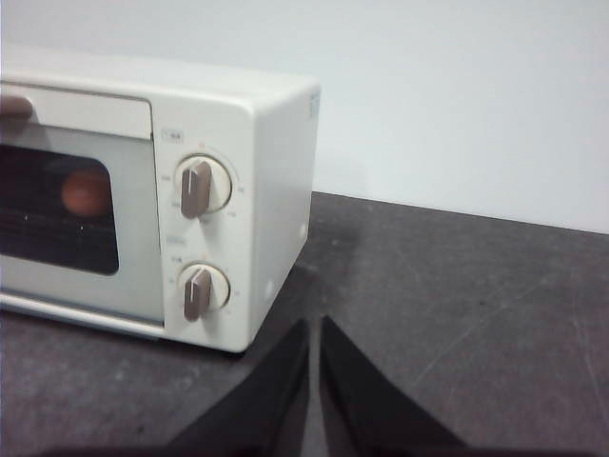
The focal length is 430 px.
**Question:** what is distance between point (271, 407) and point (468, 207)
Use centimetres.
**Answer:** 69.0 centimetres

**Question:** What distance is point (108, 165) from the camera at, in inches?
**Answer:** 10.8 inches

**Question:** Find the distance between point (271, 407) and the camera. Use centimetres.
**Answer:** 7.6 centimetres

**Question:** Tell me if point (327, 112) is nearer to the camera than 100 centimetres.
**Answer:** yes

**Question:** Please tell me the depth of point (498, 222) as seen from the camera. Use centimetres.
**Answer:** 69.3 centimetres

